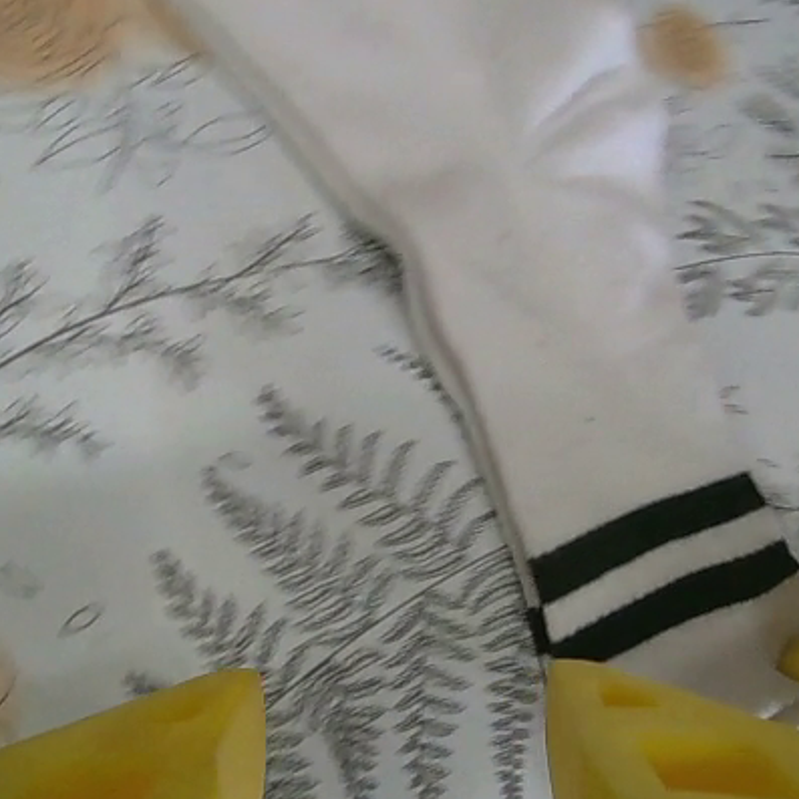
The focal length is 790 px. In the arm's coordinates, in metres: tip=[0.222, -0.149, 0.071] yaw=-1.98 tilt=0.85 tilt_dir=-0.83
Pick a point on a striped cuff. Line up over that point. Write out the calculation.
Striped cuff: pixel (661, 566)
Going straight down, the gripper lands at: (266, 690)
Error right in the picture ≈ 0.090 m
Error up in the picture ≈ 0.025 m
Picture right, in the arm's axes = (cos(yaw), sin(yaw)) = (cos(-1.98), sin(-1.98)) = (-0.398, -0.917)
Picture up, in the arm's axes = (-sin(yaw), cos(yaw)) = (0.917, -0.398)
Move = error right * picture right + error up * picture up = 0.090 * (-0.398, -0.917) + 0.025 * (0.917, -0.398) = (-0.013, -0.092) m
Goal = tip + move = (0.222, -0.149) + (-0.013, -0.092) = (0.209, -0.241) m
Distance to move = sqrt((-0.013)^2 + (-0.092)^2) = 0.093 m
Lined up to begin with (within 0.02 m)? 0.093 >= 0.02, so no
